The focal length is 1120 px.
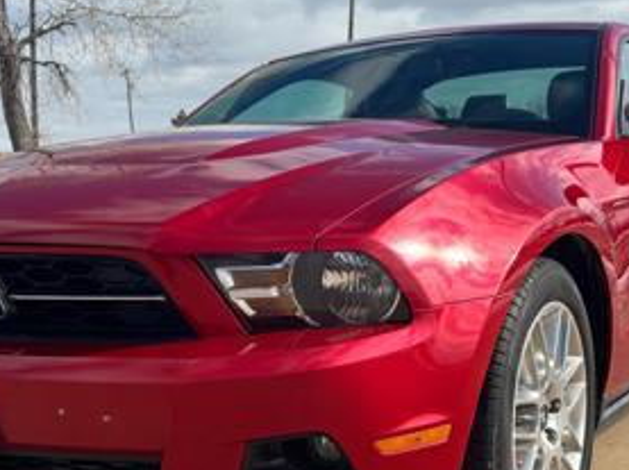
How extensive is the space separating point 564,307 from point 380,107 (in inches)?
42.6

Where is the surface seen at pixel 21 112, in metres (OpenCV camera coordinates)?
(-5.20, -2.17, 20.02)

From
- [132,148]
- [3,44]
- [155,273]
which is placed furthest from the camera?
[3,44]

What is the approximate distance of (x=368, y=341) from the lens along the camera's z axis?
2201 millimetres

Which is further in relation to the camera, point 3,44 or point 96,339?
point 3,44

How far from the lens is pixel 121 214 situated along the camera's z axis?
2331 millimetres

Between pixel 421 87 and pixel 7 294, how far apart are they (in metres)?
1.74

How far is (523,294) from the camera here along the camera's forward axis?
8.38ft

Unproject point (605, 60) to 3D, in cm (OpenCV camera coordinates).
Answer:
(91, -54, 362)

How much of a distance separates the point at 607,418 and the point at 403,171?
1.09m

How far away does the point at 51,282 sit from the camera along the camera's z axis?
7.75 feet

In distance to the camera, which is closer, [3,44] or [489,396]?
[489,396]

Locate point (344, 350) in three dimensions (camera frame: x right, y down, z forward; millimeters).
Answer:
(57, 225, 2172)

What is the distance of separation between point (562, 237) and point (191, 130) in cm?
115

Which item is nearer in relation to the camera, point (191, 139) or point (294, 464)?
point (294, 464)

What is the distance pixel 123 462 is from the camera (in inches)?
88.1

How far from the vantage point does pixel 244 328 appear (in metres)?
2.22

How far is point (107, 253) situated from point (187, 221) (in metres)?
0.17

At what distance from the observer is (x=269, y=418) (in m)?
2.15

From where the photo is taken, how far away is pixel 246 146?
2821mm

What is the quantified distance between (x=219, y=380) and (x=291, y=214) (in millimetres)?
377

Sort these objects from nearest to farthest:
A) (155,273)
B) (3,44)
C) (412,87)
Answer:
(155,273) → (412,87) → (3,44)

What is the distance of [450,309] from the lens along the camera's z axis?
7.60ft
